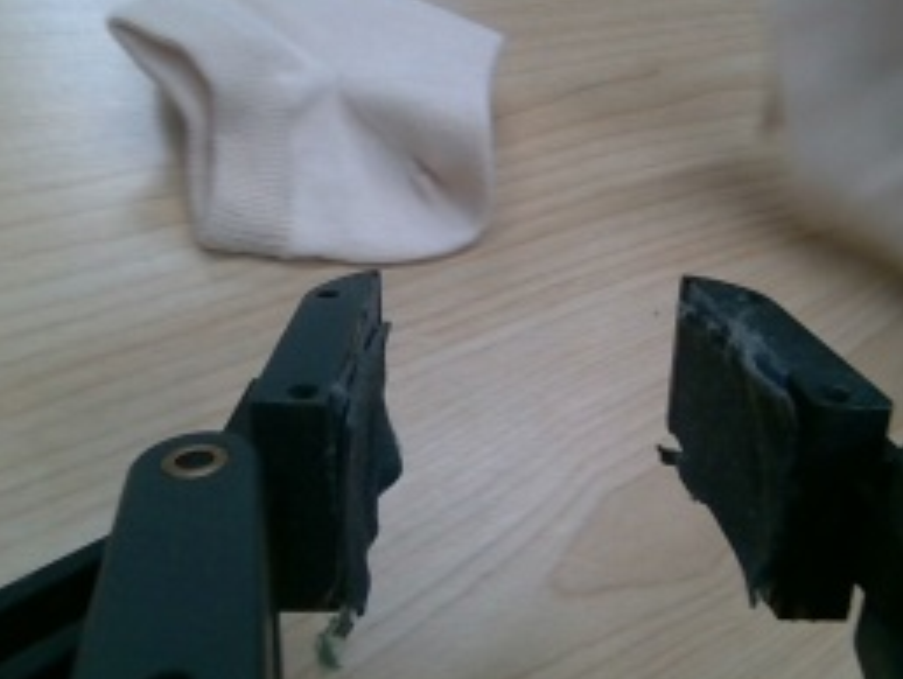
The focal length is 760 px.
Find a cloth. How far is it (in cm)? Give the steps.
Pixel: (323, 75)
Edges: (166, 93), (488, 108)
Apparent size = √((488 − 166)² + (108 − 93)²) = 322 px
Physical size ≈ 7.4 cm
Depth = focal length × physical size / apparent size = 760 × 7.4 / 322 = 17.5 cm
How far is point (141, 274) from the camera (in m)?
0.159
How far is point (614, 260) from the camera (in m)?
0.198
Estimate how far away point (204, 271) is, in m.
0.164
